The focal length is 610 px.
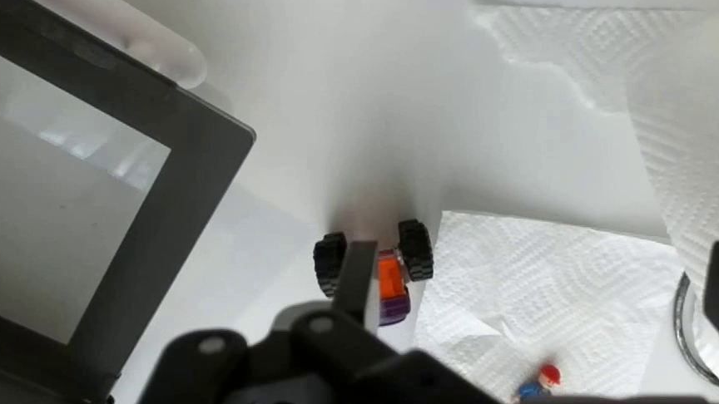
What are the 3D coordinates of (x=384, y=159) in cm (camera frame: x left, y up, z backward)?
(-1.4, 2.3, -32.4)

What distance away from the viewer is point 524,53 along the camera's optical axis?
1.014 ft

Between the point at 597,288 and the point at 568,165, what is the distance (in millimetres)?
79

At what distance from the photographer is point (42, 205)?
0.929ft

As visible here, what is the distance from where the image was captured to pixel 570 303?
13.75 inches

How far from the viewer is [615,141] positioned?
1.060 ft

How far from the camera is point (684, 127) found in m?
0.280

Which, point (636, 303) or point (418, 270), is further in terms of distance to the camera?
point (636, 303)

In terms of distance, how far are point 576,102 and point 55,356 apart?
291 mm

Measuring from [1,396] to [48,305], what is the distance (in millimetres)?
53

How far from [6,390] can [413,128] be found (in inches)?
9.24

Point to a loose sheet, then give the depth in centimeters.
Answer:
(561,282), 34.5 centimeters

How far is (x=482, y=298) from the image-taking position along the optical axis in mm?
340

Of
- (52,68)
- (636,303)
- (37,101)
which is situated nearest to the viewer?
(52,68)

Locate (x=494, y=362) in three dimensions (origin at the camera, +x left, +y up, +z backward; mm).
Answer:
(-80, -95, -356)

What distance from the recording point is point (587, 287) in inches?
13.67

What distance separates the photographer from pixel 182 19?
0.303 meters

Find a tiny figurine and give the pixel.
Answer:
(540, 384)

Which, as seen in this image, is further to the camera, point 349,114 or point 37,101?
point 349,114
